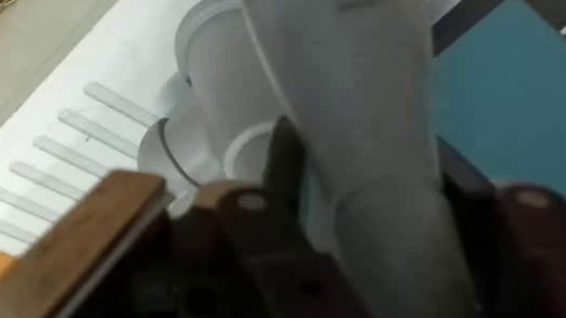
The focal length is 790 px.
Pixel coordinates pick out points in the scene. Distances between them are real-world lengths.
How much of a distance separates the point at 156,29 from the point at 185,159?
64 millimetres

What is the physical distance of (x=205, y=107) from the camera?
28.9 centimetres

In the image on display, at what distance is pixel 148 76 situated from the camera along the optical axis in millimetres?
335

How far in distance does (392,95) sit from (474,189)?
2.4 centimetres

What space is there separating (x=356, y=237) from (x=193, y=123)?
6.53 inches

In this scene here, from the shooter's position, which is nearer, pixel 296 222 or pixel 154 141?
pixel 296 222

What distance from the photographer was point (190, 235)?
0.385 ft

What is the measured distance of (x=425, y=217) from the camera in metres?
0.132

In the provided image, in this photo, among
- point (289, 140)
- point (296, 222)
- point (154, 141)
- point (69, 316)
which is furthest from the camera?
point (154, 141)

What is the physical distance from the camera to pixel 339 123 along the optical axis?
5.69 inches

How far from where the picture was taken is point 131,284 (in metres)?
0.107

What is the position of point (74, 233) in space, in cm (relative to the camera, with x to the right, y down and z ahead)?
(-3.0, 1.1, 11.3)

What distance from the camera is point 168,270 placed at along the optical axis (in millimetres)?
109

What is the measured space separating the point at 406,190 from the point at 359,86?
0.075 feet

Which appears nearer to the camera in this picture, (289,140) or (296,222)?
(296,222)

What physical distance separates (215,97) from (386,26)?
140 mm

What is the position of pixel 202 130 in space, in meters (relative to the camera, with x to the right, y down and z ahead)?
(-0.029, -0.010, 0.285)

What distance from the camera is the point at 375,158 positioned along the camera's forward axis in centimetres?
14.0

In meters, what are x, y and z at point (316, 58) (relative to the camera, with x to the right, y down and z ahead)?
(0.006, -0.019, 0.152)

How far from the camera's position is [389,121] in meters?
0.144

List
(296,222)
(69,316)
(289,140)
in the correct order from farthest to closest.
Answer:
1. (289,140)
2. (296,222)
3. (69,316)

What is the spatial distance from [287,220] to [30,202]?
0.930ft

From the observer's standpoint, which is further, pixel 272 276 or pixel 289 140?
pixel 289 140
